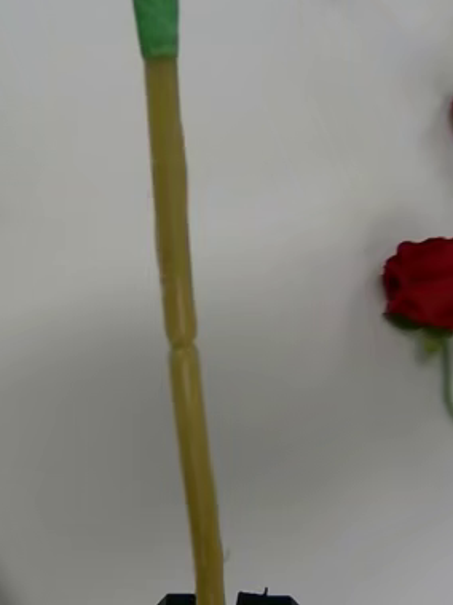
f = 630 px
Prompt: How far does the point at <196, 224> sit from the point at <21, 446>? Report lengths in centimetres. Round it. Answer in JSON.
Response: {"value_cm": 17}

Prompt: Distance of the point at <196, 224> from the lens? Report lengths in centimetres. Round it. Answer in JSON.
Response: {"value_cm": 41}

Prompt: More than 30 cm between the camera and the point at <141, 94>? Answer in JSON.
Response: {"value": true}

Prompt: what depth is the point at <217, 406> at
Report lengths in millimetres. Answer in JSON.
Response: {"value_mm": 385}

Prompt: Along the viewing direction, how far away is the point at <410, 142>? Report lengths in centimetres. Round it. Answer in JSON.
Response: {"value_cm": 52}

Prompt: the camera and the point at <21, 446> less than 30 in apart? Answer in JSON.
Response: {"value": true}

